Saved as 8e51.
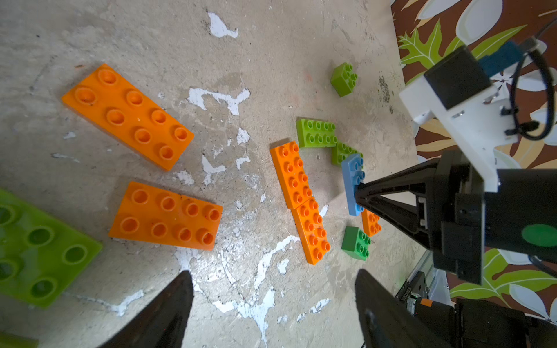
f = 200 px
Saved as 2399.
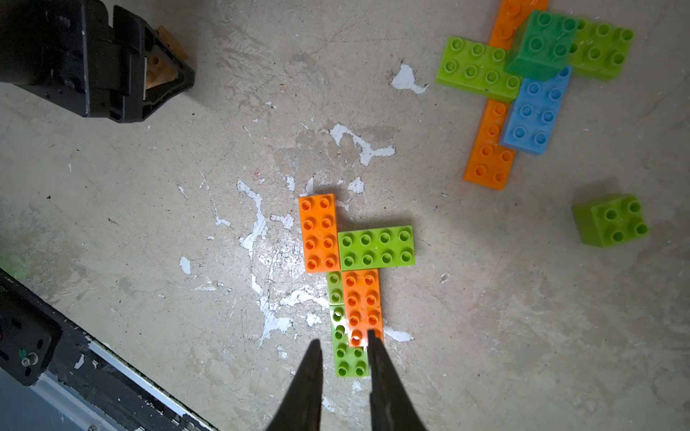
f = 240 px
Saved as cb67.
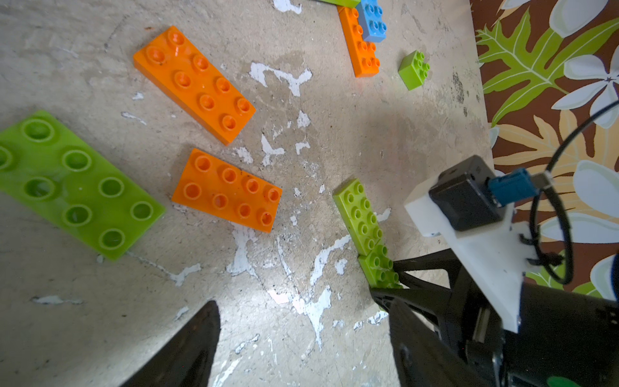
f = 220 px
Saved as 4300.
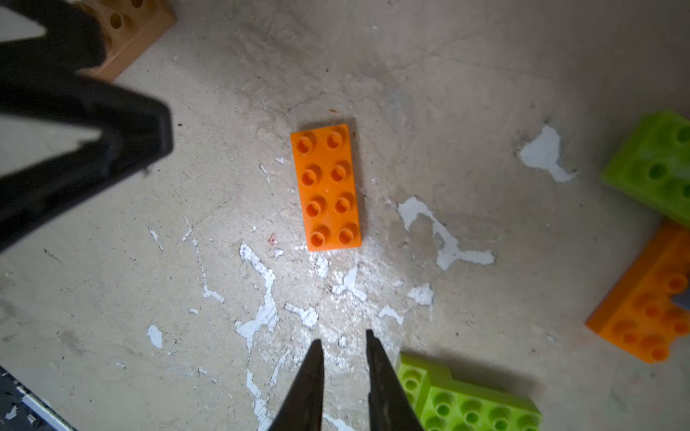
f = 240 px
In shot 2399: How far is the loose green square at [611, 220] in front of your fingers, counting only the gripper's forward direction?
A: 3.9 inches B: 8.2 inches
A

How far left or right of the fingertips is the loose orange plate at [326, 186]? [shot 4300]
0.4 inches left

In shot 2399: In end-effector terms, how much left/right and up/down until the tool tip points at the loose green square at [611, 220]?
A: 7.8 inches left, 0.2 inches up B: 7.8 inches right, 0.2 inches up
B

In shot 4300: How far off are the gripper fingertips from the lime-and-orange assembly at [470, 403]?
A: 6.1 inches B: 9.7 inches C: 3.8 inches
C

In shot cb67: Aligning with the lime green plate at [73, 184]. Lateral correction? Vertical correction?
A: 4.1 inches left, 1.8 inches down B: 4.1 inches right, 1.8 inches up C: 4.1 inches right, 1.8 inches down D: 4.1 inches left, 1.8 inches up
D

